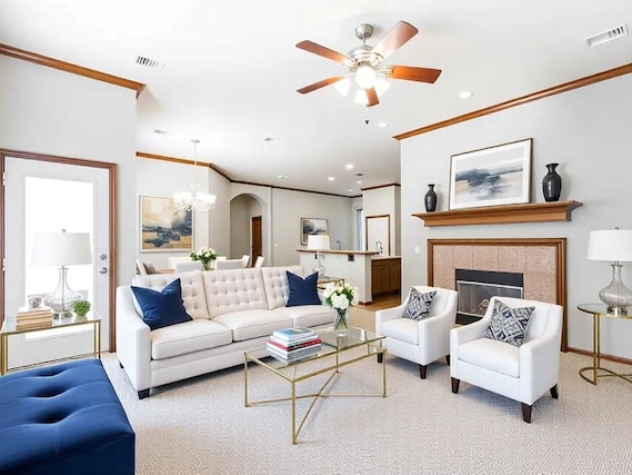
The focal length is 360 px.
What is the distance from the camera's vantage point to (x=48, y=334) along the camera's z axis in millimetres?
3536

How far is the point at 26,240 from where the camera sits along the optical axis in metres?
3.47

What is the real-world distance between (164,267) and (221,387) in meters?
4.84

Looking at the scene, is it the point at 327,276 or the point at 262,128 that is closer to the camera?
the point at 262,128

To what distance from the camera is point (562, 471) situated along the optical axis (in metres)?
1.90

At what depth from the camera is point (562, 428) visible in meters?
2.31

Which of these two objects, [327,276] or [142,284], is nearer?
[142,284]

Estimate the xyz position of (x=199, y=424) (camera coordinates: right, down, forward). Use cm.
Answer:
(-79, 127, 246)

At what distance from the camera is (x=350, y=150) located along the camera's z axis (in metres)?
6.53

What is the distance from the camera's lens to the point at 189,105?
448cm

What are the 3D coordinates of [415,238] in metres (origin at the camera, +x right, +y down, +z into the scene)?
(1.54, 0.02, 5.45)

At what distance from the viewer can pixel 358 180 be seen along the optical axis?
946cm

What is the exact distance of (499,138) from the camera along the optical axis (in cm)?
444

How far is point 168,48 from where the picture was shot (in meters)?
3.17

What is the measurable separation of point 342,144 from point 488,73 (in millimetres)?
2868

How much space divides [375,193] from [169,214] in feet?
18.3

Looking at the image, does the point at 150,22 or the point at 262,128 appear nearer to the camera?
the point at 150,22

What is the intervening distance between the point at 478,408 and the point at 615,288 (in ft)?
5.43

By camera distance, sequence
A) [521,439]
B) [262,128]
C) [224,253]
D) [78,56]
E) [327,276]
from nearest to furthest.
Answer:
[521,439], [78,56], [262,128], [327,276], [224,253]

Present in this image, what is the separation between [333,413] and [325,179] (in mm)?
7360

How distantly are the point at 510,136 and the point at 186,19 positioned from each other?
376 centimetres

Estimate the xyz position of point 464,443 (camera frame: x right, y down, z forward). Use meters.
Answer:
(0.92, 1.27, 2.18)

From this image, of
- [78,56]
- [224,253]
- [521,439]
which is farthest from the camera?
[224,253]
